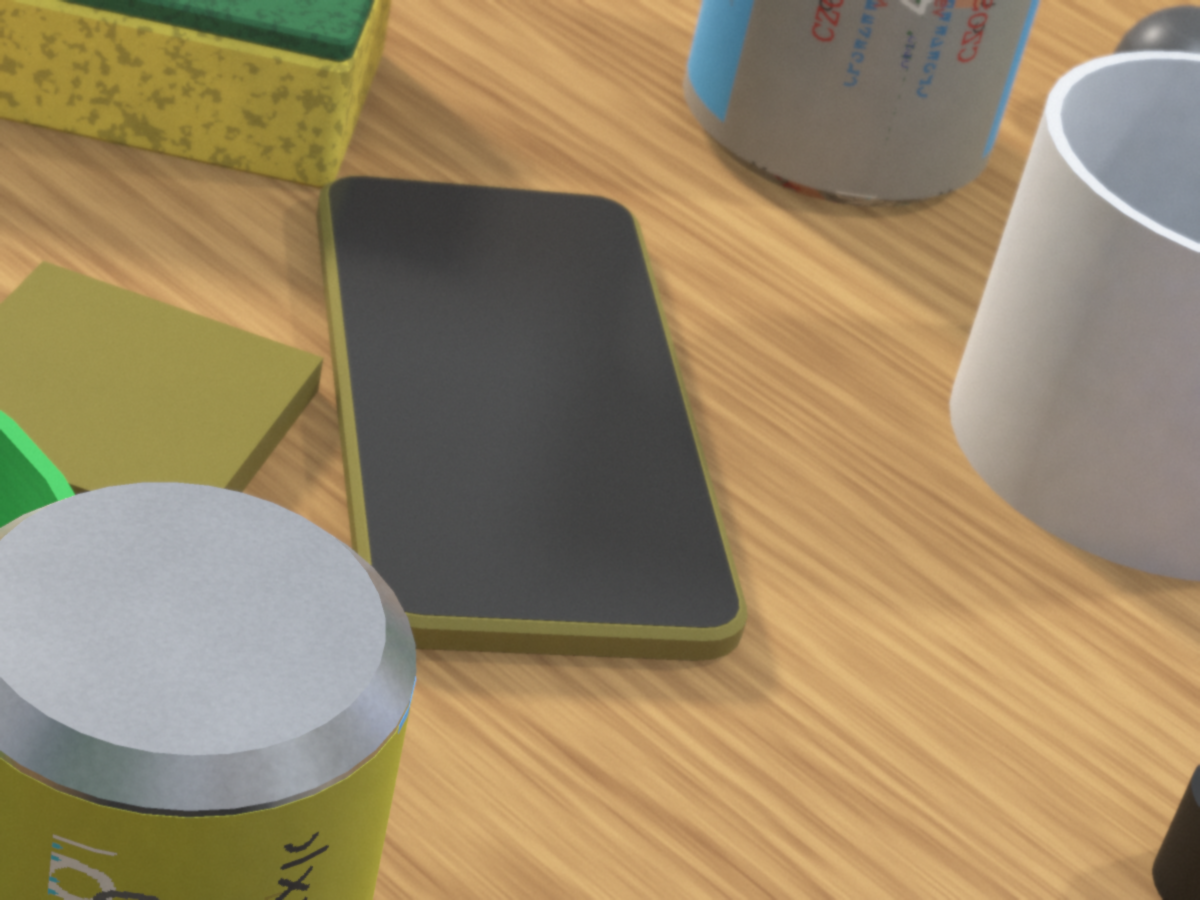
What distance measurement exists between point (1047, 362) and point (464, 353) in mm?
122

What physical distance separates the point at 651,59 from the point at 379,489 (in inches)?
8.53

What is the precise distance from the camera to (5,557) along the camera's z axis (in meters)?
0.293

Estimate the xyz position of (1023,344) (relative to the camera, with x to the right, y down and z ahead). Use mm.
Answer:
(88, -22, 554)

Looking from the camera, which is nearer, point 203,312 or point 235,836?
point 235,836

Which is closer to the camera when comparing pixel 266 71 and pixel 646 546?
pixel 646 546

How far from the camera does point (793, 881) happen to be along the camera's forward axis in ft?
1.530

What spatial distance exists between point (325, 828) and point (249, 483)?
0.806 feet

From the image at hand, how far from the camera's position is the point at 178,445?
20.36 inches

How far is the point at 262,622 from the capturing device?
293 millimetres

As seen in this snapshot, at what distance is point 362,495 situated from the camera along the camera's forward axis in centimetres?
51.6

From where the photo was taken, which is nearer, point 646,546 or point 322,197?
point 646,546

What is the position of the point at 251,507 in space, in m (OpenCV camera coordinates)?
(-0.040, 0.007, 0.308)

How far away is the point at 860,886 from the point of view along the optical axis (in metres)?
0.468

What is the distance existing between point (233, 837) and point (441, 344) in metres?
0.291

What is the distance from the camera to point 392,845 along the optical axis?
45.5cm

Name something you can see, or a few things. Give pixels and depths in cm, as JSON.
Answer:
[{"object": "tile", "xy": [143, 385], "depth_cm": 53.0}]

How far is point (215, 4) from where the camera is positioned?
1.947ft
